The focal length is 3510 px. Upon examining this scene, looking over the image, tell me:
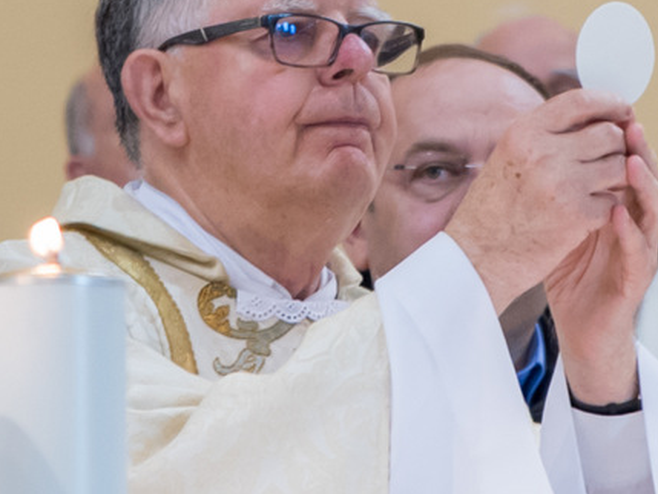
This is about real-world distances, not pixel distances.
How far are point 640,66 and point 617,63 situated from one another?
2 centimetres

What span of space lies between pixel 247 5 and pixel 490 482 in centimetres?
158

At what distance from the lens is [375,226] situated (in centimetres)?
664

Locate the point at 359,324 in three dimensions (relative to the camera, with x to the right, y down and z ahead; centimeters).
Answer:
(3, 7, 333)

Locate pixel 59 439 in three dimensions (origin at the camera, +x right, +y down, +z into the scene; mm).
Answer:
(-146, 104, 1905)

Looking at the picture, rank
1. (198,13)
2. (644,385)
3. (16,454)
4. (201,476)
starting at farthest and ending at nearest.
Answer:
(198,13) > (644,385) > (201,476) > (16,454)

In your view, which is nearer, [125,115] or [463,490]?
[463,490]

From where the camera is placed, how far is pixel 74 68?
8.62m

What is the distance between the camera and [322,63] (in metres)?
4.60

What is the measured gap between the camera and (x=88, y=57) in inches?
341

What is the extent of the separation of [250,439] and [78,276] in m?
1.25

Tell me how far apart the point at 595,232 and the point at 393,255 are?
2.61 m

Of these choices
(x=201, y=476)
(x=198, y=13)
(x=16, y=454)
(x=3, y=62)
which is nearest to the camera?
(x=16, y=454)

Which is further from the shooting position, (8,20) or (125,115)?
(8,20)

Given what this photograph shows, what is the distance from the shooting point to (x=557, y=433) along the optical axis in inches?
156

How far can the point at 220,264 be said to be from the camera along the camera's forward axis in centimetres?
462

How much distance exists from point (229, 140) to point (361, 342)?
144cm

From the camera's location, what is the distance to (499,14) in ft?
34.0

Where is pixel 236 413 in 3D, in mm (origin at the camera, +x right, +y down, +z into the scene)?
(-84, 151, 3191)

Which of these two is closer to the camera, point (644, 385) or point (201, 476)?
point (201, 476)

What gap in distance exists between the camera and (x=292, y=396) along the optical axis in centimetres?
319

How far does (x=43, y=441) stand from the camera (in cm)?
190

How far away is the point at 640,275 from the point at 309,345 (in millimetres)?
658
